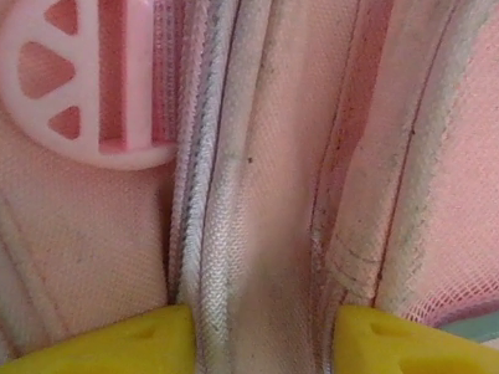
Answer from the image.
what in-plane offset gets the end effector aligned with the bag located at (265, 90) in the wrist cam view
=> 0.0 inches to the right and 1.8 inches up
